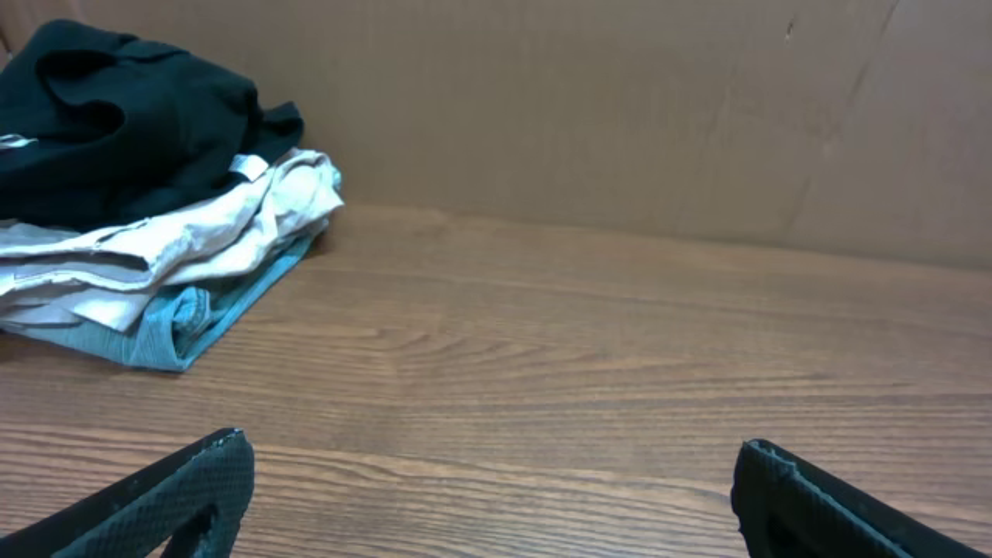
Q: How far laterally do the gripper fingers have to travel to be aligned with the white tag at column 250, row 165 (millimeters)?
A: Maybe 207 millimeters to the left.
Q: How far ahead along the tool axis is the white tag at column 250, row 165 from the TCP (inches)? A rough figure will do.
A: About 14 inches.
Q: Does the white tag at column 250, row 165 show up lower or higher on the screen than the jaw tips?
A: In the camera image, the white tag at column 250, row 165 appears higher than the jaw tips.
